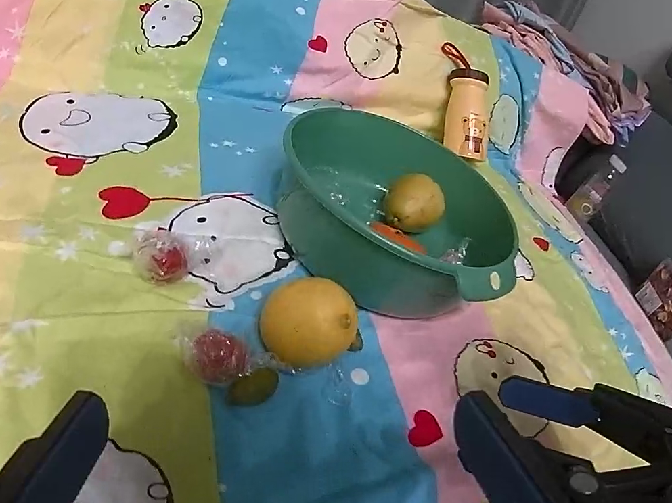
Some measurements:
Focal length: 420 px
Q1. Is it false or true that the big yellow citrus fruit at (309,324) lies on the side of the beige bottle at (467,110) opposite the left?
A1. false

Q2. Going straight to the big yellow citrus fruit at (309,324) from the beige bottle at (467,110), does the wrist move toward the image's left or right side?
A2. left

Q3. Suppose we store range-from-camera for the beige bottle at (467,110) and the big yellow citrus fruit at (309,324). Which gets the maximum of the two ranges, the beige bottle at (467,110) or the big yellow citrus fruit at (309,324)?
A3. the beige bottle

